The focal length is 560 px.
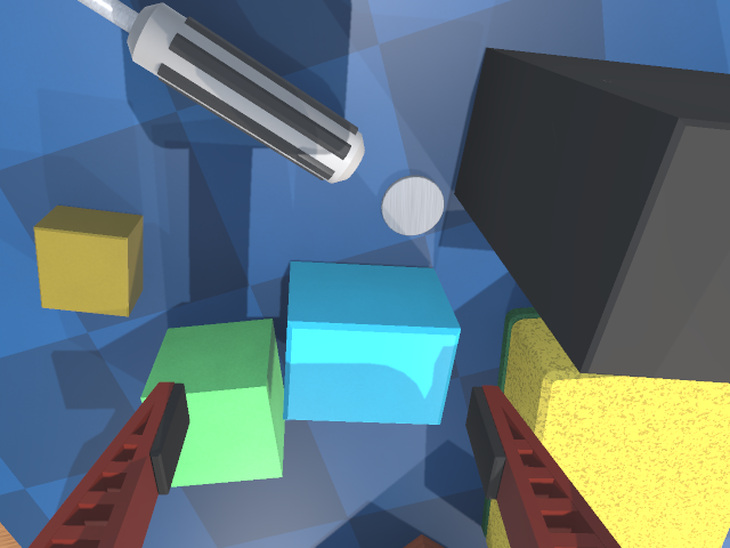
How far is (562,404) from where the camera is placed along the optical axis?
6.67 inches

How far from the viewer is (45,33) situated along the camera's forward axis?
0.470ft

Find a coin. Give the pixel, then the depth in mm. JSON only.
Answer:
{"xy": [412, 204], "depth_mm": 174}

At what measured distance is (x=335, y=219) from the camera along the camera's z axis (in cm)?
17.6

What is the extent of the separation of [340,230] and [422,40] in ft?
0.195

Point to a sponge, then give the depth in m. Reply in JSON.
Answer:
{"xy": [635, 441], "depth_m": 0.179}

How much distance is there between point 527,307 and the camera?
0.196 metres

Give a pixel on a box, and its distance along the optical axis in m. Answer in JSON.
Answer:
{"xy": [646, 212], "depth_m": 0.084}

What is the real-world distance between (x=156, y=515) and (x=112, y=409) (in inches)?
2.29

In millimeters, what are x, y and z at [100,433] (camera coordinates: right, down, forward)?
(-100, 61, 207)

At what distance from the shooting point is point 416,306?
0.162 metres

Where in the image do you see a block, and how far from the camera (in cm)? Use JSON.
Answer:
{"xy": [367, 344], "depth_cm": 15.2}

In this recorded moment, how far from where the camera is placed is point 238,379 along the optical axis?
0.530 feet

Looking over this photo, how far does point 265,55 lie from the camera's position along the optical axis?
0.497ft

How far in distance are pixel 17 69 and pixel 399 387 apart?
0.450 feet

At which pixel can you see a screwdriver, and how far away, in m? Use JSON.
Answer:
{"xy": [237, 89], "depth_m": 0.139}

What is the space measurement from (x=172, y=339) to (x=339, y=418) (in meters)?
0.063

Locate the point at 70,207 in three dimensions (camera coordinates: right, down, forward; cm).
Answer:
(-9.0, -2.0, 16.4)

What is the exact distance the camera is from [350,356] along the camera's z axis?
6.04 inches

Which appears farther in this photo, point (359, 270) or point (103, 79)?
point (359, 270)
